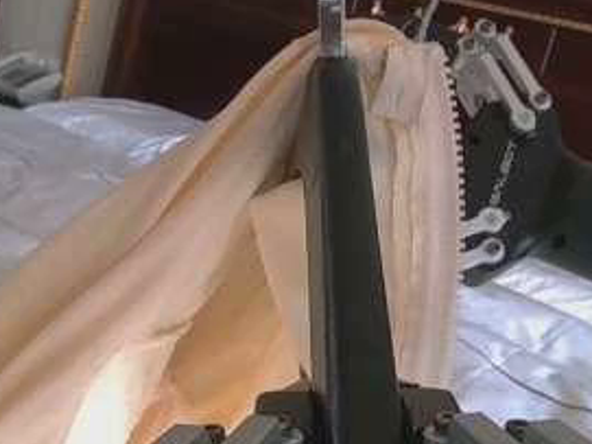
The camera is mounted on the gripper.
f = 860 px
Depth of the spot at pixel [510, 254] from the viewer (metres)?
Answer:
Approx. 0.37 metres.
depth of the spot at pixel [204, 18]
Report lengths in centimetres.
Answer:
Approx. 227 centimetres.
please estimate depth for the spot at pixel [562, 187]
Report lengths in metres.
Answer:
Approx. 0.37 metres.
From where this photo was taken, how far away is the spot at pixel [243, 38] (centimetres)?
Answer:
Approx. 220 centimetres.
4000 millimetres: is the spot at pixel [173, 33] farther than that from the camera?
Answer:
No.
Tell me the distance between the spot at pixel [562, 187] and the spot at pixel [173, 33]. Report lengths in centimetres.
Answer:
Approx. 206 centimetres.
